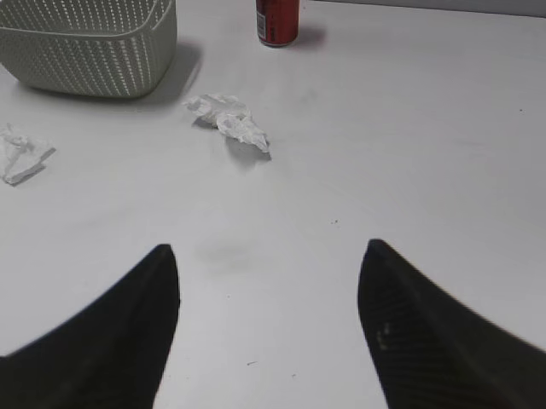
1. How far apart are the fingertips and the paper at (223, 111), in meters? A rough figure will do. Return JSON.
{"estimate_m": 0.37}
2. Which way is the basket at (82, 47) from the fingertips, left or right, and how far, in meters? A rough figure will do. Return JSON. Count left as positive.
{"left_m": 0.18}
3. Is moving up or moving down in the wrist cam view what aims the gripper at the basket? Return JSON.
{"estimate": "up"}
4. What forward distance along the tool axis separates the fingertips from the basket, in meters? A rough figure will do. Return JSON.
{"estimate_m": 0.34}
